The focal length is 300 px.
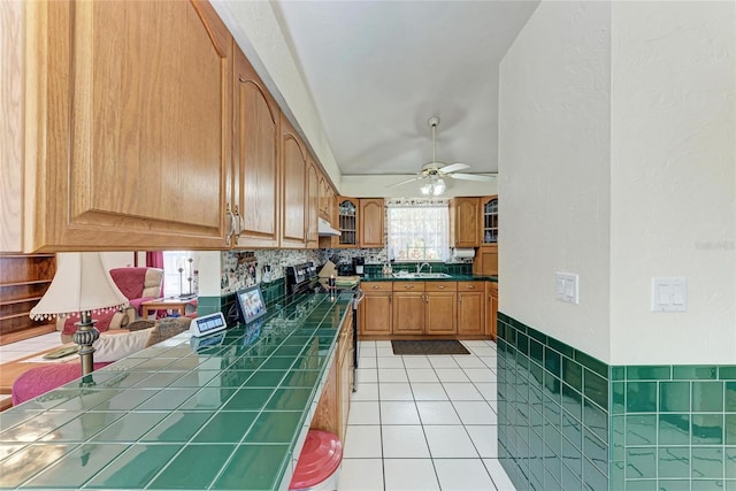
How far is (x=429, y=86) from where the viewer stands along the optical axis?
2.36 m

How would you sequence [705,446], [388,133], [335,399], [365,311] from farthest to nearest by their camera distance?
[365,311] → [388,133] → [335,399] → [705,446]

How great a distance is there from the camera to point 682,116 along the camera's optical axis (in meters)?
1.01

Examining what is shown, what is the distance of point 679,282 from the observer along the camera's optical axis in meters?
1.00

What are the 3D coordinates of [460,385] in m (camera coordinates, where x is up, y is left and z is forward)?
(-1.33, -0.88, 2.87)

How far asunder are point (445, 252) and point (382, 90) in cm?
308

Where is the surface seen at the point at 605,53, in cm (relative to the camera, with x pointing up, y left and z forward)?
(65, -81, 103)

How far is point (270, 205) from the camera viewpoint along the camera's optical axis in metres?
1.56

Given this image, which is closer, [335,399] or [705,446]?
[705,446]

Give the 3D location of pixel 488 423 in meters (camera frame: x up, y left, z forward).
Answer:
(-1.33, -0.90, 2.25)

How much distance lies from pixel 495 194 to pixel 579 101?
11.6 ft

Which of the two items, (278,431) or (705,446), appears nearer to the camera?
(278,431)

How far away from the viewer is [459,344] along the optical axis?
4.07 m

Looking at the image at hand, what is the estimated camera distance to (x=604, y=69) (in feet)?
3.40

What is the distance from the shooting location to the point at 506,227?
174 centimetres

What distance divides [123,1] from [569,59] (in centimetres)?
145

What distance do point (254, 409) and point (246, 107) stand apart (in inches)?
44.2

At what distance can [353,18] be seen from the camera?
66.4 inches

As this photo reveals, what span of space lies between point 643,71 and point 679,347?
93 cm

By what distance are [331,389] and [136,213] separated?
1.34 metres

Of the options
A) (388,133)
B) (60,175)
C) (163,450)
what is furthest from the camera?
(388,133)

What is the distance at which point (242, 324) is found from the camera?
1.70m

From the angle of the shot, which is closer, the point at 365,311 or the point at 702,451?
the point at 702,451
